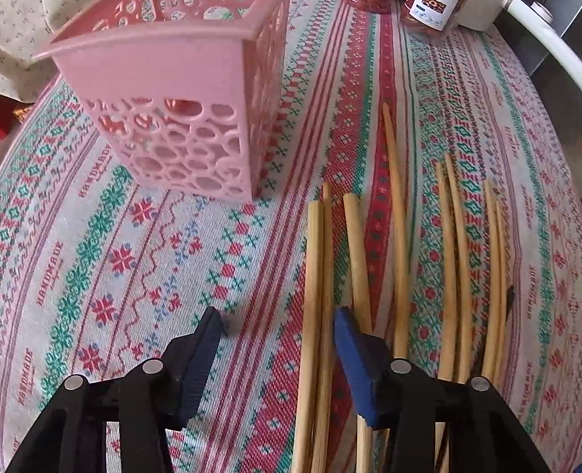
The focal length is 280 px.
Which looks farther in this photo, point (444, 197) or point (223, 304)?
point (444, 197)

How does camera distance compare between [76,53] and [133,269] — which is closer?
[76,53]

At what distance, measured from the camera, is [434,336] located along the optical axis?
13.0 centimetres

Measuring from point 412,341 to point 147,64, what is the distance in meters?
0.16

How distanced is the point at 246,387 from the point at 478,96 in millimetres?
311

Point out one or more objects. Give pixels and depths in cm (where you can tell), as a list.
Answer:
- pink perforated basket [185, 90]: 7.1 cm
- long handle [560, 44]
- dark utensil [508, 300]: 14.0 cm

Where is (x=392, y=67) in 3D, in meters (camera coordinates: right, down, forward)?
(0.089, -0.147, 0.199)

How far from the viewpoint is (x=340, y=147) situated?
6.38 inches

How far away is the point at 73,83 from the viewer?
65 mm

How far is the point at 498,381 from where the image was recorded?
119 mm

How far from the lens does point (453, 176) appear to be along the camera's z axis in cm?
16.0

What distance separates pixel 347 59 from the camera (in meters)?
0.20

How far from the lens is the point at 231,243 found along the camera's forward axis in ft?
0.45

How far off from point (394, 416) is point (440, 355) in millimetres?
80

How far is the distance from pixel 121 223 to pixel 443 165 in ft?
0.68

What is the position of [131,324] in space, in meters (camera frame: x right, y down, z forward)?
(-0.079, 0.043, 0.117)

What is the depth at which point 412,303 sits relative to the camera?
13.5 cm
